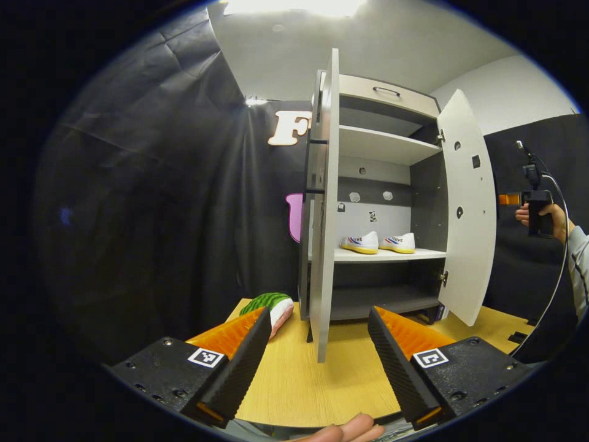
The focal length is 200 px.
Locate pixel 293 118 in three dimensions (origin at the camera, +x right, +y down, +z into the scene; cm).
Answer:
(-2.6, -73.4, 109.1)

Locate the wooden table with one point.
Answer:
[308, 387]

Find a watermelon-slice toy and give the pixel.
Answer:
(269, 304)

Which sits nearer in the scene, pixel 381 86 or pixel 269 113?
pixel 381 86

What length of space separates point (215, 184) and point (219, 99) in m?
0.47

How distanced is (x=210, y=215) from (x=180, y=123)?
502 mm

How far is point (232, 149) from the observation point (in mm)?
1007

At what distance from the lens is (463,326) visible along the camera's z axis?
0.43m

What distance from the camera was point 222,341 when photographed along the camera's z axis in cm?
9.1

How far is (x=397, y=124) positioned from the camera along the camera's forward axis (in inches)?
26.90

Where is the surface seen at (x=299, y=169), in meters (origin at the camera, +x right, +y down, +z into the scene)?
(0.024, -0.327, 1.070)

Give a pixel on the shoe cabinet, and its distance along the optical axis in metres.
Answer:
(386, 147), 0.651 metres

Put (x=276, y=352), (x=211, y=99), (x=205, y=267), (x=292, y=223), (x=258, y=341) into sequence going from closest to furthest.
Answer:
(x=258, y=341), (x=276, y=352), (x=211, y=99), (x=205, y=267), (x=292, y=223)

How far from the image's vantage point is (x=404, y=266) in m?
0.76

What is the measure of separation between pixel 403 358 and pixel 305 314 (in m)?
0.53

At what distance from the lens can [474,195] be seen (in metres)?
0.39

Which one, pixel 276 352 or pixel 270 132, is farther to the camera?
pixel 270 132

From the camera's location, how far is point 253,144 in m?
1.07

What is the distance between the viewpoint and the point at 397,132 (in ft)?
2.46

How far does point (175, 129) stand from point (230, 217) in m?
0.60
